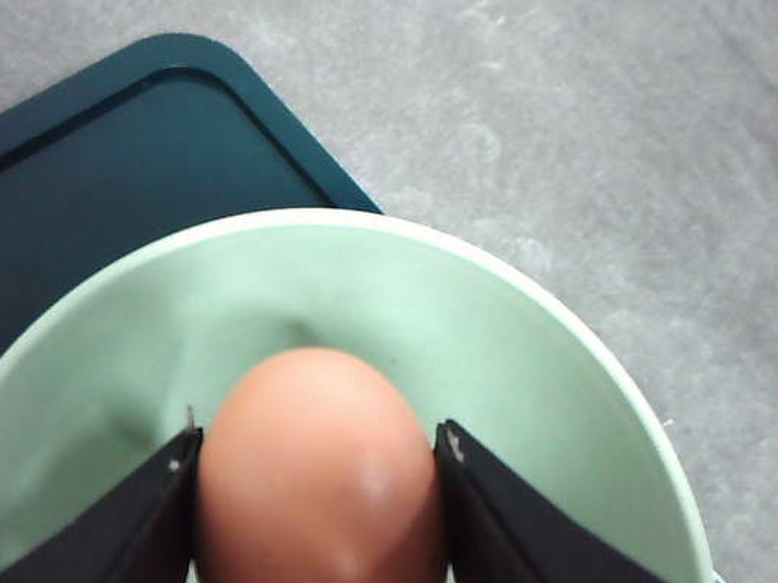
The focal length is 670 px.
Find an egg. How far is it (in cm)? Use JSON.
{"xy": [317, 545], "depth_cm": 9.8}
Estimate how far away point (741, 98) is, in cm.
25.2
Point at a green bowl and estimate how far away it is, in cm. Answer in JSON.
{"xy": [152, 336], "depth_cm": 14.4}
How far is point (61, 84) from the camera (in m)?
0.204
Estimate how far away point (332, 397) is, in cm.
11.1
